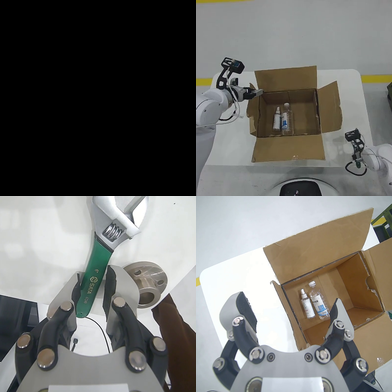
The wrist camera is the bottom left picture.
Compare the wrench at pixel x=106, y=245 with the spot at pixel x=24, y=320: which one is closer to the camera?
The closer one is the wrench at pixel x=106, y=245.

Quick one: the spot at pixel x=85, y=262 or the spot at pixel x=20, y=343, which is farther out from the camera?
the spot at pixel x=85, y=262

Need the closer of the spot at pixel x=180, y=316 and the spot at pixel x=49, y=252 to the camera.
The spot at pixel x=49, y=252.

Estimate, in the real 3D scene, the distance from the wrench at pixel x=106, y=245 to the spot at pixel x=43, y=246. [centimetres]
Around 5.7 centimeters, point to point.

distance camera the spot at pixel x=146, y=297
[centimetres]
That's 12.5 centimeters.

